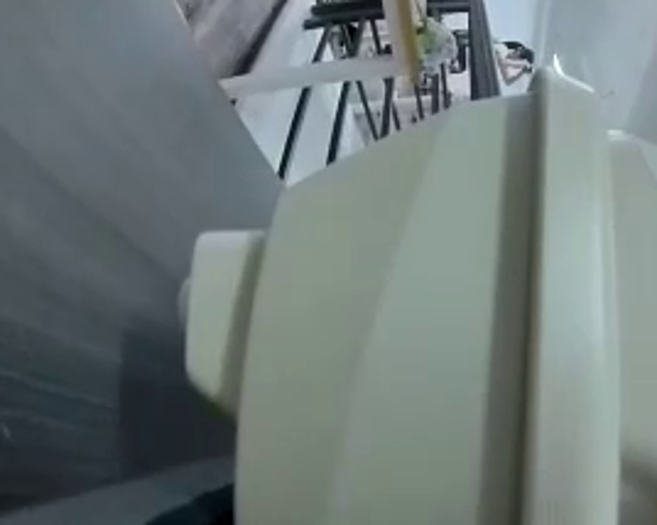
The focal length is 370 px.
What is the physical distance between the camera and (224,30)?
1370 millimetres

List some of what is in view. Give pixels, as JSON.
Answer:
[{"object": "handset", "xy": [511, 494]}]

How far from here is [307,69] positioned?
110.2 cm

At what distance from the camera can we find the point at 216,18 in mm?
1327

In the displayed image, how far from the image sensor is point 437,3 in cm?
153.0
